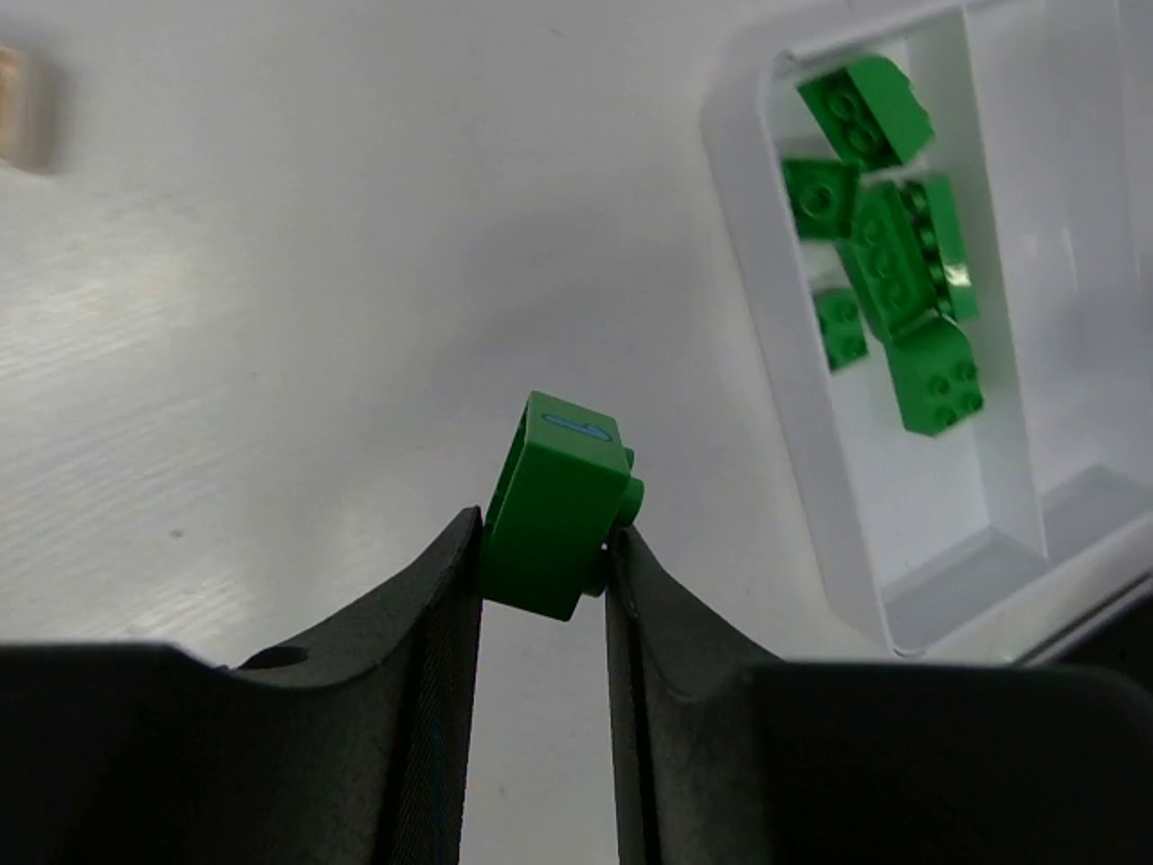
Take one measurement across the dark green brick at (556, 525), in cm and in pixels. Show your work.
Actual size ≈ 3.9 cm
Edge pixels: (526, 610), (597, 413)
Size in pixels = √((597 − 526)² + (610 − 413)²) = 209 px
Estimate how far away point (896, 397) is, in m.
0.34
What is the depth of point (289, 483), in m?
0.26
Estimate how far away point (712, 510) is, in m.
0.32
